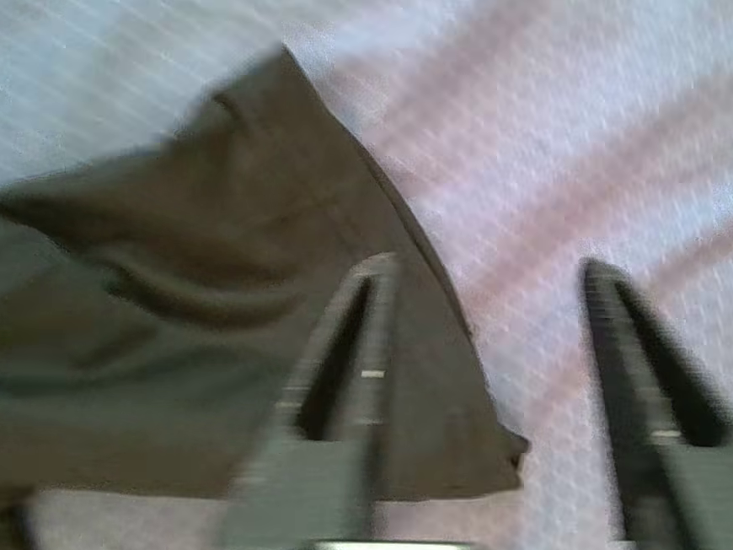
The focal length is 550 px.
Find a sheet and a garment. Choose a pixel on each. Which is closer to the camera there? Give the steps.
Sheet: pixel (699, 124), depth ~ 21.5 cm
Garment: pixel (119, 286), depth ~ 18.5 cm
Depths: 18.5 < 21.5
Answer: garment
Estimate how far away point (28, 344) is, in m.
0.177
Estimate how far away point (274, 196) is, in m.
0.206
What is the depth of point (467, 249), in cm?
20.6
